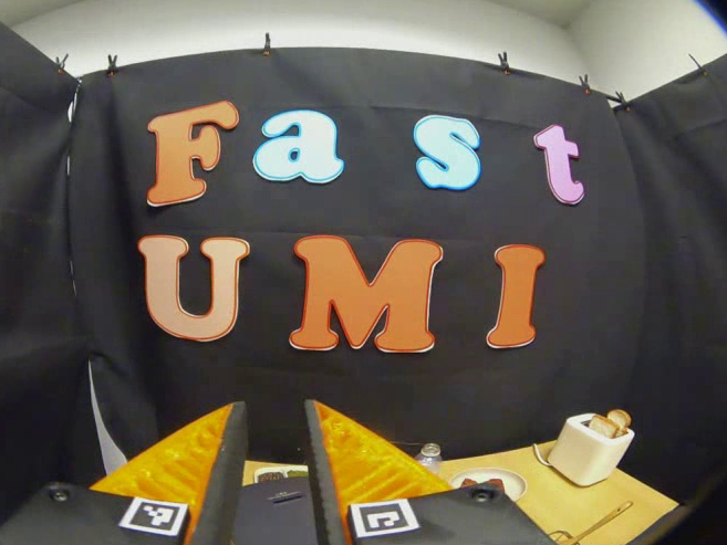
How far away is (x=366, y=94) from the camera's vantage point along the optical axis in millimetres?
862

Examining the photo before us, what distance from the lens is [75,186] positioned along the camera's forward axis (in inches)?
29.63

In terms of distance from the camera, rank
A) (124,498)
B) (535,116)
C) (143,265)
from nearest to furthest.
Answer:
(124,498) → (143,265) → (535,116)

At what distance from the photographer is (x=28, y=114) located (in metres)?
0.519

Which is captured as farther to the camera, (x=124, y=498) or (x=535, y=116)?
(x=535, y=116)

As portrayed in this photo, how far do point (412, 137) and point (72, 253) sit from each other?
103.7cm

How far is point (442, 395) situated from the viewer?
880 mm

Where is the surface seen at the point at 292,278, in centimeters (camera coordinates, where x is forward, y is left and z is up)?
(83.3, 16.9, -1.6)

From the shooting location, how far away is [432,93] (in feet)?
2.900

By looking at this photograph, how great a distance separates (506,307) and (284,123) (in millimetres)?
804

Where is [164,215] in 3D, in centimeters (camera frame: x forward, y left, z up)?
(80.8, 51.7, 17.3)

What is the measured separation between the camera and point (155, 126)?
0.793 metres

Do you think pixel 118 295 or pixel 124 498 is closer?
pixel 124 498

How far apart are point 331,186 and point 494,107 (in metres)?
0.579

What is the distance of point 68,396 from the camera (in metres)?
0.665

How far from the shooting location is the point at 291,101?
0.843m

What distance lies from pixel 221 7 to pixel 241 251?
1017mm

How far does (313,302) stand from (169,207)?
0.474m

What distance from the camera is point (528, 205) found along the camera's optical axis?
0.903m

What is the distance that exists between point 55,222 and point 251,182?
586 mm

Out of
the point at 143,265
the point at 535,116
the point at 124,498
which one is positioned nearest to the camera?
the point at 124,498

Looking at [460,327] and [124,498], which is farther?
[460,327]

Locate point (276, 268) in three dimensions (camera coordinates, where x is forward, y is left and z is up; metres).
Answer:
(0.828, 0.209, 0.011)
